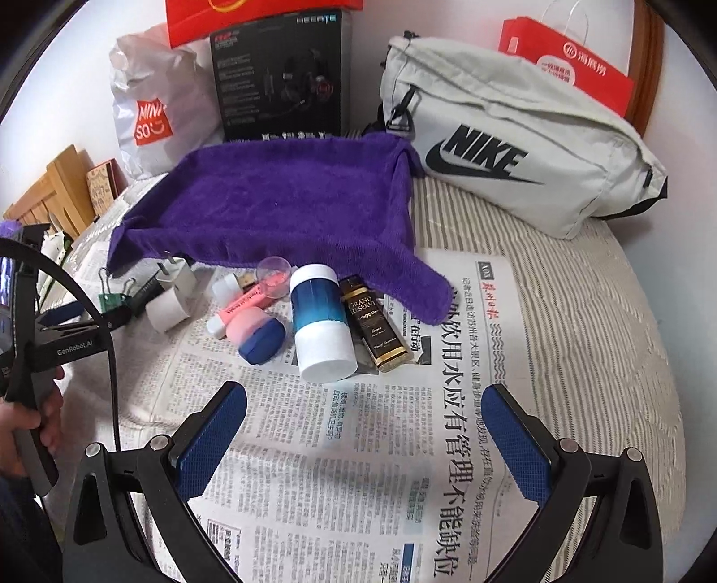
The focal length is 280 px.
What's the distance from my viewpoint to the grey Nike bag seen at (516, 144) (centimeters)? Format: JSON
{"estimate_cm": 22.6}
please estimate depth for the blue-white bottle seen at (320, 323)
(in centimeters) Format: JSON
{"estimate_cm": 16.3}
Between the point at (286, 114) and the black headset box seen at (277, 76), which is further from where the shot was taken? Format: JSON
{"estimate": "point at (286, 114)"}
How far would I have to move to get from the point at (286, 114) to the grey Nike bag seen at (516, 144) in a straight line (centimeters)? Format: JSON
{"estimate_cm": 33.6}
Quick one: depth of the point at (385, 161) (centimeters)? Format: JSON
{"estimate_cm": 31.3}
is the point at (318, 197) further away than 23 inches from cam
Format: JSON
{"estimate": false}
